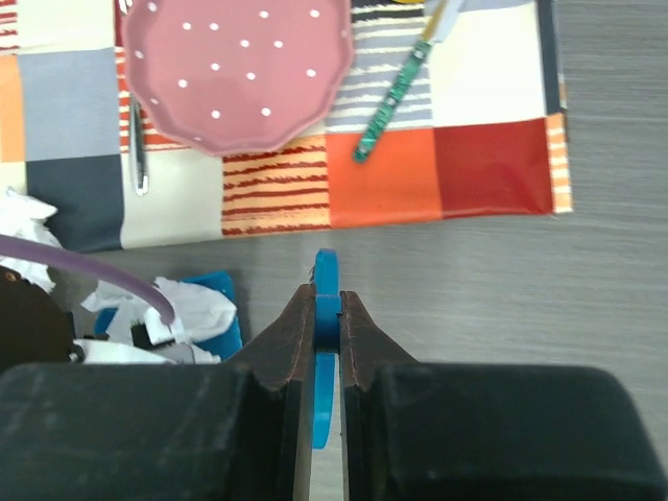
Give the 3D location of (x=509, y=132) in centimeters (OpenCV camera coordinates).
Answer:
(14.4, -9.7, 33.5)

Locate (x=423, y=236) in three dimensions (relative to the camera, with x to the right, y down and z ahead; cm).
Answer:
(7.4, -1.1, 34.4)

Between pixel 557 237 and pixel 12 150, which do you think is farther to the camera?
pixel 12 150

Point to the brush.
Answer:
(326, 268)

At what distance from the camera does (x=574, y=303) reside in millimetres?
334

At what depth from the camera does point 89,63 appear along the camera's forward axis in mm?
364

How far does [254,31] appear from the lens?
347mm

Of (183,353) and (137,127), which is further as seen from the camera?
(137,127)

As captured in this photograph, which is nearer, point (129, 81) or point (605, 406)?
point (605, 406)

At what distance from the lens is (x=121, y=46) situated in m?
0.36

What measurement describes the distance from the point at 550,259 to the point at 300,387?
12.54 inches

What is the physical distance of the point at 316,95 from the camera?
0.34 m

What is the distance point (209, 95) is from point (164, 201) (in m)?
0.10

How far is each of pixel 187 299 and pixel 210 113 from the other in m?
0.16

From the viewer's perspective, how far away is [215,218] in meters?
0.35

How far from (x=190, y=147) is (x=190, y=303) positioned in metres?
0.14

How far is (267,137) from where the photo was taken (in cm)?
34.2

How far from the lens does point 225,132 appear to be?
34.6cm
